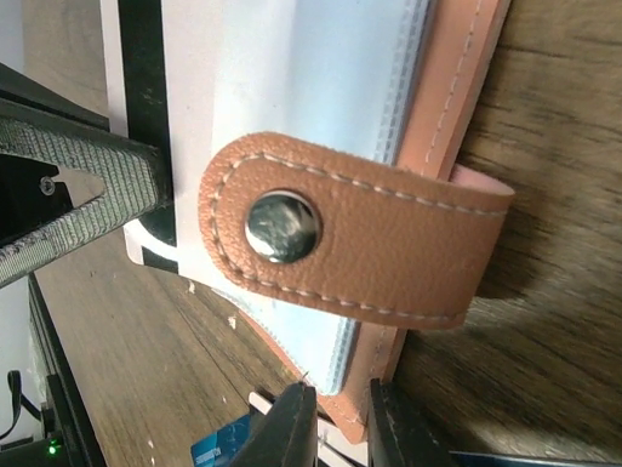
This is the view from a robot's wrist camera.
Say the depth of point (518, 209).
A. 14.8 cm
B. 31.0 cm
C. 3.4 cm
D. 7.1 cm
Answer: D. 7.1 cm
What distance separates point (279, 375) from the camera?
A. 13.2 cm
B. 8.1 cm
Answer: A. 13.2 cm
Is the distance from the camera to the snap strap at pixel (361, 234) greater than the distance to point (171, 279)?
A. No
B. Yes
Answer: A. No
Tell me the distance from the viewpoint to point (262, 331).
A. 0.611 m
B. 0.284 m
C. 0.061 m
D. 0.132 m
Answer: D. 0.132 m
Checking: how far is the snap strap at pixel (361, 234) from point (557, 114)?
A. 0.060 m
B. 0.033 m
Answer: B. 0.033 m
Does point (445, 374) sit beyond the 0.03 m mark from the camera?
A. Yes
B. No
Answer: A. Yes
